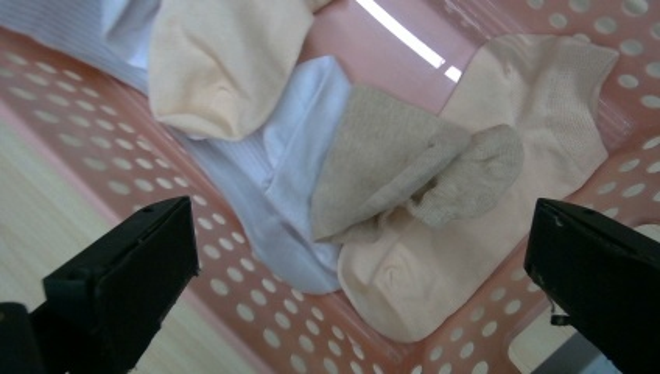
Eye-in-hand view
**Guess how far the white ribbed sock at (288, 133) is from the lens.**
7.0 in

**What is the depth value of the pink basket at (92, 148)?**
6.0 in

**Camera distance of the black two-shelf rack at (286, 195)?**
no black two-shelf rack visible

